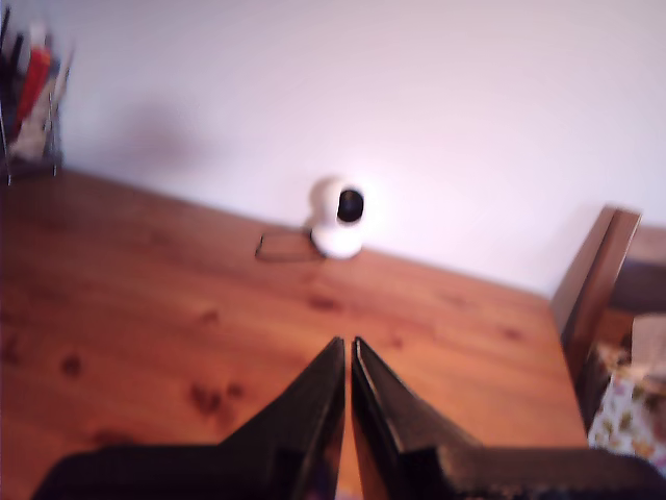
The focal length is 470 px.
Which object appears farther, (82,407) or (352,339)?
(352,339)

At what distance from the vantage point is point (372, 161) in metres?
0.744

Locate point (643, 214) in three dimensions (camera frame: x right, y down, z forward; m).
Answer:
(0.427, -0.050, 0.667)

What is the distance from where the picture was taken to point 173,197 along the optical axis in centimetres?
86.1

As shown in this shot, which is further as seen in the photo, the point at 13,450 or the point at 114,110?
the point at 114,110

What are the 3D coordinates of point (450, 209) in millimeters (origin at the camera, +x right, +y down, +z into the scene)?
(174, -63, 741)

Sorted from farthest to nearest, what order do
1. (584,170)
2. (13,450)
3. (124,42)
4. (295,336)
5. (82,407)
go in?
(124,42), (584,170), (295,336), (82,407), (13,450)

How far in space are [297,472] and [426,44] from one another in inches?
26.62

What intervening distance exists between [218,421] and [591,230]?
22.91 inches

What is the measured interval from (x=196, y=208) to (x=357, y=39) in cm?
39.2

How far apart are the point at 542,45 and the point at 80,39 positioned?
724mm

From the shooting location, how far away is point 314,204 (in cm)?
80.4

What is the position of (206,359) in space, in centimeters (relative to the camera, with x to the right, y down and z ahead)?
(-13.4, 11.1, 48.0)

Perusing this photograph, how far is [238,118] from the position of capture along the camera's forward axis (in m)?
0.777

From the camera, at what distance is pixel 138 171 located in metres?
0.874

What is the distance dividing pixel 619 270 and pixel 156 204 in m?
0.734

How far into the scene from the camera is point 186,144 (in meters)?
0.824

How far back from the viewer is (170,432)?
15.46 inches

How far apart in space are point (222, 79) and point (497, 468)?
79.0 cm

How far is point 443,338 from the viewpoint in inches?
23.19

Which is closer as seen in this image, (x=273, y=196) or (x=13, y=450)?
(x=13, y=450)

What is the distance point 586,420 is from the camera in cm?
63.4

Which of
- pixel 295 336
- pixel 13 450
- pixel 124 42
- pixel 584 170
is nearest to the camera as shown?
pixel 13 450
